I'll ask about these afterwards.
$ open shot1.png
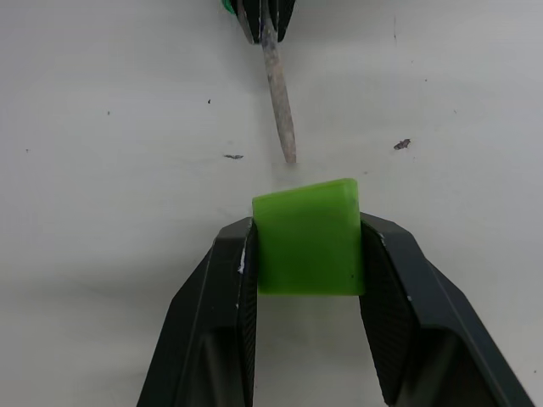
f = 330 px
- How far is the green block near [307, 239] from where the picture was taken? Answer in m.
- 0.084 metres
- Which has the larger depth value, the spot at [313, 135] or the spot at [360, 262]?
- the spot at [313, 135]
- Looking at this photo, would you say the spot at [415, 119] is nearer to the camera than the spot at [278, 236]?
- no
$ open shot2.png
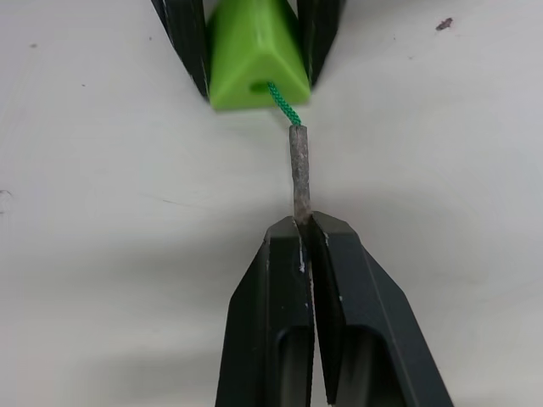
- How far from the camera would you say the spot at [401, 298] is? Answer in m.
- 0.065 metres
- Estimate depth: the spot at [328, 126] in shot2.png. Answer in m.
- 0.102 metres
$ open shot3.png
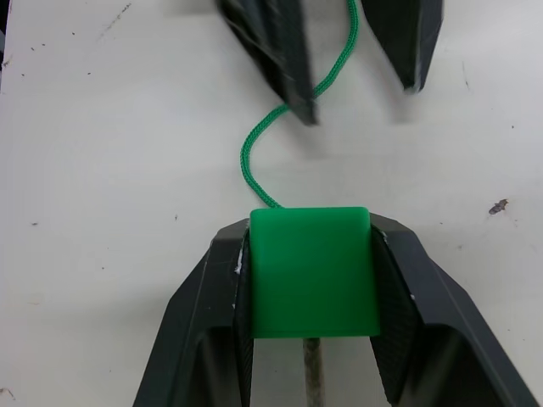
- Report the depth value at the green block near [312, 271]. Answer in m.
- 0.077 metres
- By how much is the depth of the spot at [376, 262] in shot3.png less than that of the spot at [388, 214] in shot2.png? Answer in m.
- 0.022 metres
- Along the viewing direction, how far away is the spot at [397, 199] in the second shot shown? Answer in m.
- 0.100 metres
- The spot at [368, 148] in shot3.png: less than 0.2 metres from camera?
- yes
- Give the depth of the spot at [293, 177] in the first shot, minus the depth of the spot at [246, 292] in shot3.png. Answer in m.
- 0.036 metres
